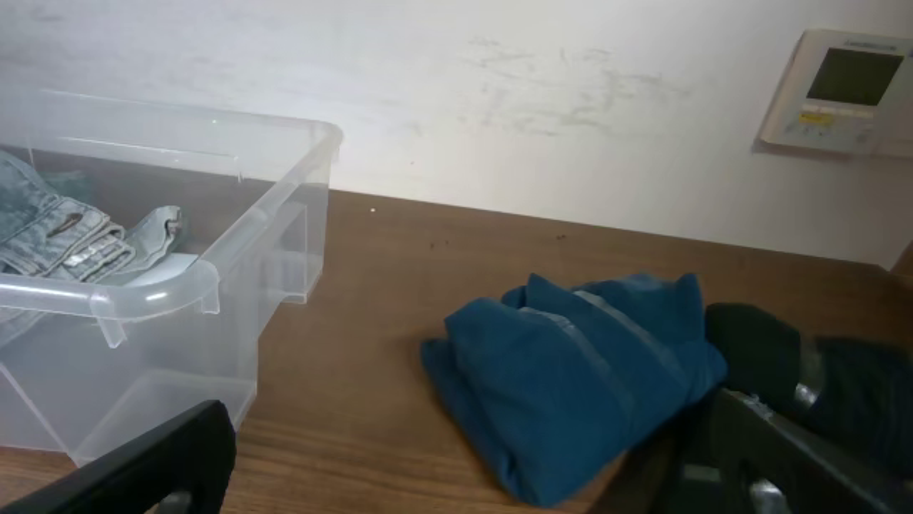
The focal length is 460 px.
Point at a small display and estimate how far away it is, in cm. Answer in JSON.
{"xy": [858, 72], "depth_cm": 49.6}
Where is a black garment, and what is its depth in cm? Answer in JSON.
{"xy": [860, 411], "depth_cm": 32.2}
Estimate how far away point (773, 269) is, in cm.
58.1
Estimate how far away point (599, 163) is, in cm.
59.0
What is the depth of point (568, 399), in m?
0.263
